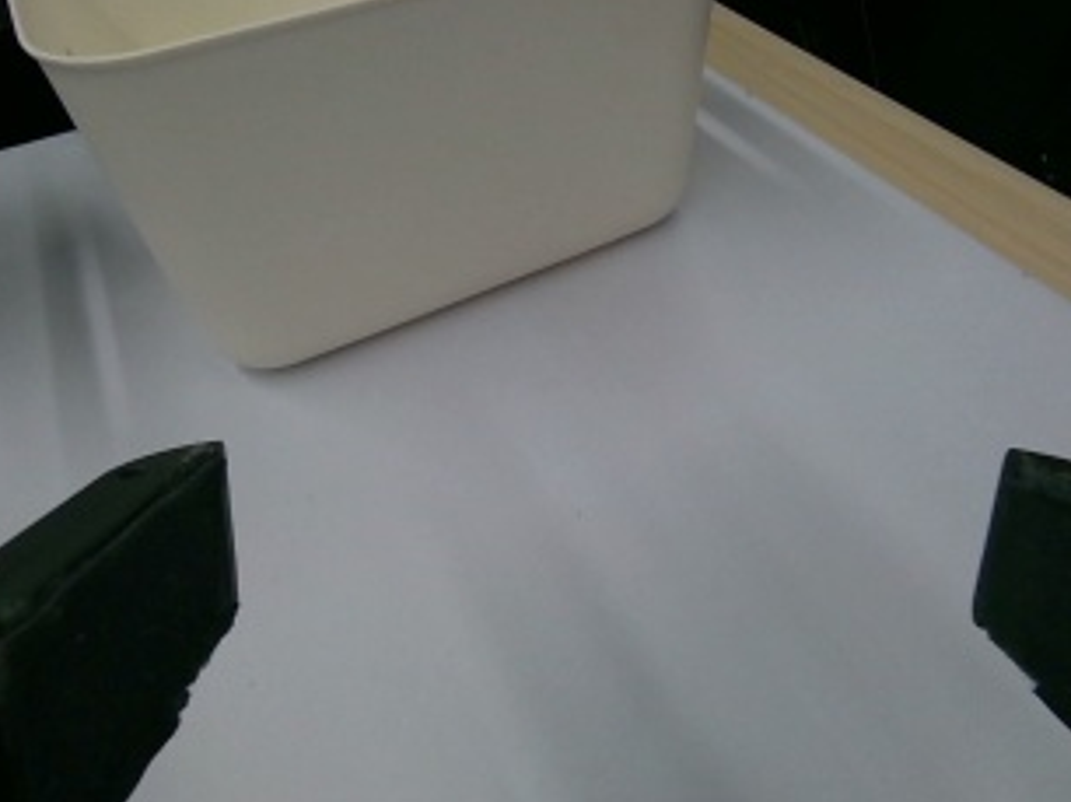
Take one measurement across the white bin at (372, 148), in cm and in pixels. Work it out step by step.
Real size ≈ 24.1 cm
Opposite edges: (113, 178), (684, 178)
Size in pixels = 684 - 113 = 571 px
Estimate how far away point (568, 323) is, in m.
0.346
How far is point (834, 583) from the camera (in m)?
0.256
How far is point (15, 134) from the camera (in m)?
0.491
